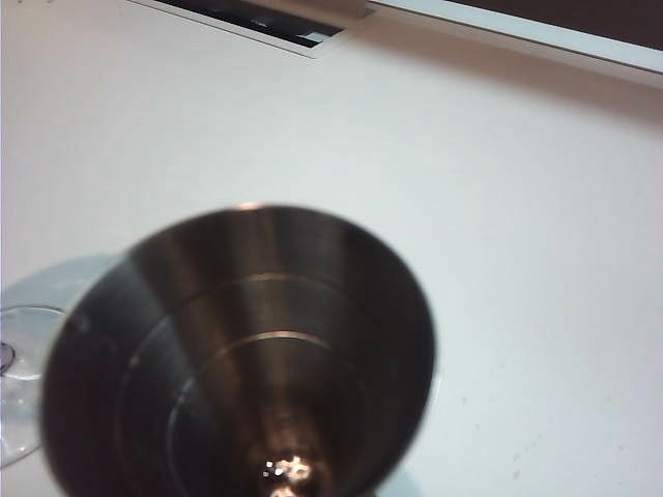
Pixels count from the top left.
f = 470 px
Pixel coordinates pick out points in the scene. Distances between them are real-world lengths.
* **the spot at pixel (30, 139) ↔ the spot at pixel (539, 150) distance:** 33.4cm
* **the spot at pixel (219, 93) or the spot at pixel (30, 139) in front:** the spot at pixel (30, 139)
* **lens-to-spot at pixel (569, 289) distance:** 22.9cm
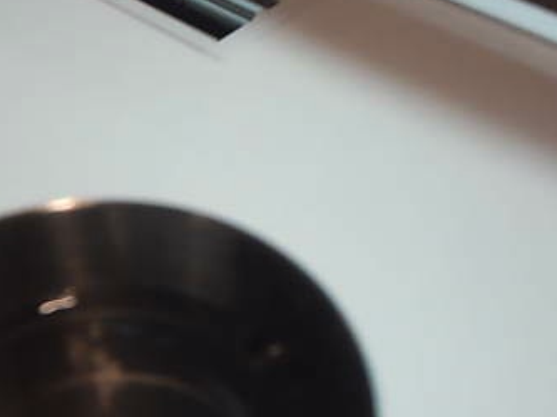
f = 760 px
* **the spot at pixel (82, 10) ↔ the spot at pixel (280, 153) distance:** 16.2cm
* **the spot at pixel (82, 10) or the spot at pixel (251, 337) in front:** the spot at pixel (251, 337)
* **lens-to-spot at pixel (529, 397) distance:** 29.1cm
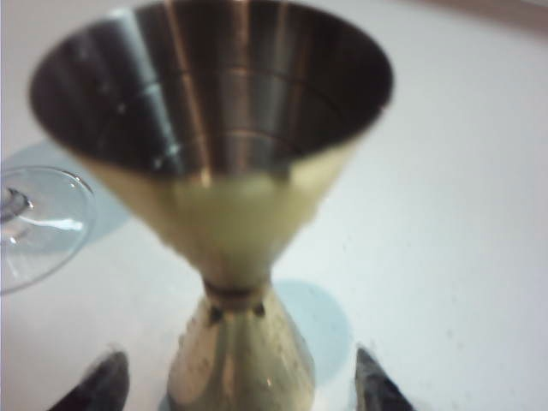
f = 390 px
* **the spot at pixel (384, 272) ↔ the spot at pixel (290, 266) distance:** 4.2cm
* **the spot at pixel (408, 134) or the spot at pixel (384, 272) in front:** the spot at pixel (384, 272)
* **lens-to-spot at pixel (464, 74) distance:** 28.9cm
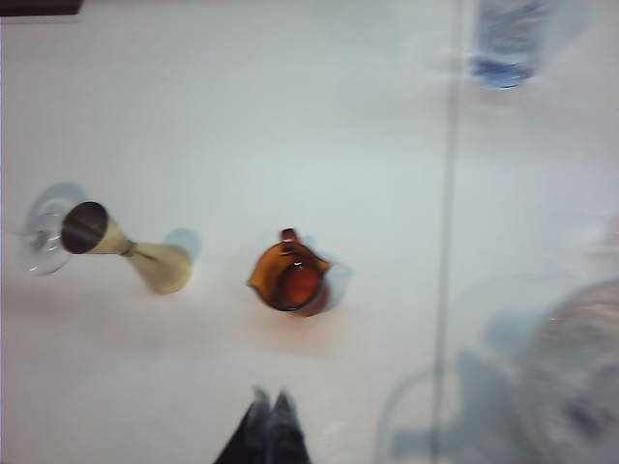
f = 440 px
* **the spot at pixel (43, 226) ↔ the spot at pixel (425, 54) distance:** 47.1cm
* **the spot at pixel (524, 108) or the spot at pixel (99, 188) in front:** the spot at pixel (524, 108)
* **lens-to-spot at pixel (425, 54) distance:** 49.0cm
